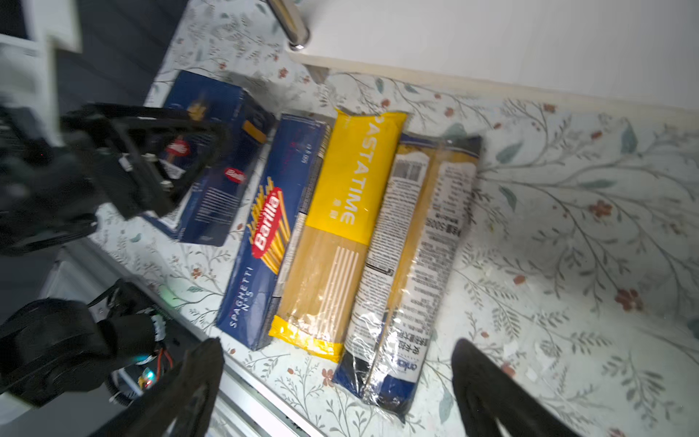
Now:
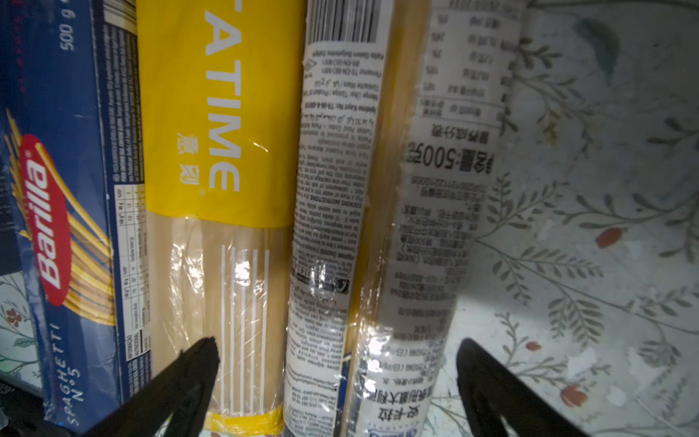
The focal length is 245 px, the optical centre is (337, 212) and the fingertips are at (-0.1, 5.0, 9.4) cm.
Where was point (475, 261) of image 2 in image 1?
[455, 281]
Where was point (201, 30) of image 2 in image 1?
[354, 165]
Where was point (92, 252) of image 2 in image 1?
[282, 237]
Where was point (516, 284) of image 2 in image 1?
[475, 297]
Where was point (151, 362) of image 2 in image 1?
[279, 303]
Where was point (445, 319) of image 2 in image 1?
[436, 300]
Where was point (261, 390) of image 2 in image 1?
[335, 332]
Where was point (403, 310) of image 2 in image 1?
[416, 288]
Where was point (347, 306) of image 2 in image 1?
[391, 283]
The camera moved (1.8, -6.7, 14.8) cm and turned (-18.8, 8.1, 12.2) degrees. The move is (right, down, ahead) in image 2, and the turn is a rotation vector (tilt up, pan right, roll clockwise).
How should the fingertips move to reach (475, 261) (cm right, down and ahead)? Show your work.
Same point in image 1: (455, 281)
Lens distortion: small
With the camera's turn undone = (455, 281) rotated by (18.8, -8.1, -12.2) degrees = (415, 177)
Parallax in y = 177 − 261 = -84 px
Pixels from centre = 177 − 212 = -35 px
Depth = (focal length × move down − pixels from centre × move ahead) / parallax = (245 × (-6.7) − (-35) × 14.8) / (-84) = (-1641.5 − (-518)) / (-84) = -1123.5 / (-84) = 13.4 cm
Right of the camera ≈ 7.7 cm
Down from the camera ≈ 2.5 cm
Offset = (right, down, depth) − fingertips = (7.7, 2.5, 13.4) − (-0.1, 5.0, 9.4) = (7.8, -2.5, 4.0) cm
Is that point where the fingertips would close? no
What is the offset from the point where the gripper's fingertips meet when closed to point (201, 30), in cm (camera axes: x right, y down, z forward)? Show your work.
Same point in image 1: (354, 165)
Lens distortion: small
With the camera's turn undone = (354, 165) rotated by (18.8, -8.1, -12.2) degrees = (298, 74)
Parallax in x = 298 − 201 = 97 px
Pixels from centre = 298 − 337 = -39 px
Depth = (focal length × move right − pixels from centre × move ahead) / parallax = (245 × 1.8 − (-39) × 14.8) / 97 = (441 − (-577.2)) / 97 = 1018.2 / 97 = 10.5 cm
Right of the camera ≈ -5.8 cm
Down from the camera ≈ -7.4 cm
Offset = (right, down, depth) − fingertips = (-5.8, -7.4, 10.5) − (-0.1, 5.0, 9.4) = (-5.7, -12.4, 1.1) cm
Is that point where the fingertips would close? no
